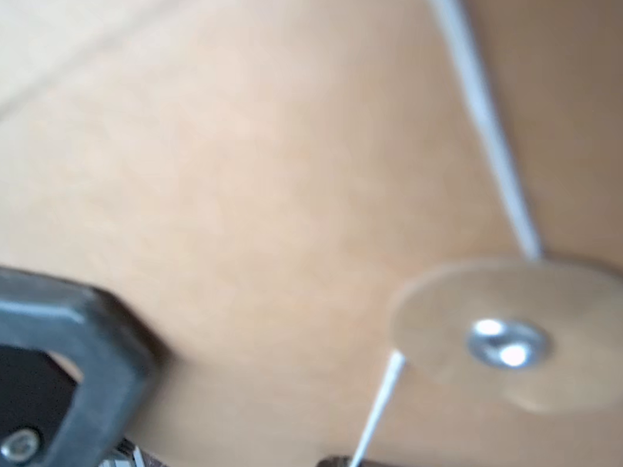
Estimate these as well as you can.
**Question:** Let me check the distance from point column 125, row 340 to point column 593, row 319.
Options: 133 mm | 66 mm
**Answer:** 66 mm

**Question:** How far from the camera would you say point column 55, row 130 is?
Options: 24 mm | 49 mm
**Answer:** 49 mm

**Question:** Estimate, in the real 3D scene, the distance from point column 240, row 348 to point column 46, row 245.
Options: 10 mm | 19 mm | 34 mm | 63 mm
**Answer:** 34 mm

